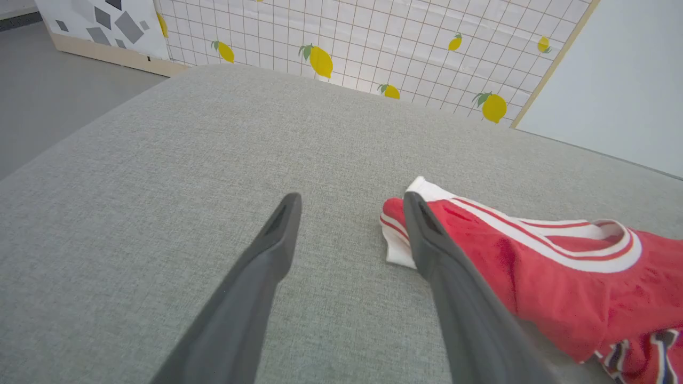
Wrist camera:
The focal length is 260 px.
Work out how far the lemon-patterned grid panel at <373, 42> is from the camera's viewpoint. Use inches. Maybe 30.9 in.
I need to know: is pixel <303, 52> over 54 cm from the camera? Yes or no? yes
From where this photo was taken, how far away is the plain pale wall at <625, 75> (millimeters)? It's roughly 861 mm from the lens.
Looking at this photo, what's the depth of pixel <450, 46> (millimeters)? Somewhere near 754 mm.
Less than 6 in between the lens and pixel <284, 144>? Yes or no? no
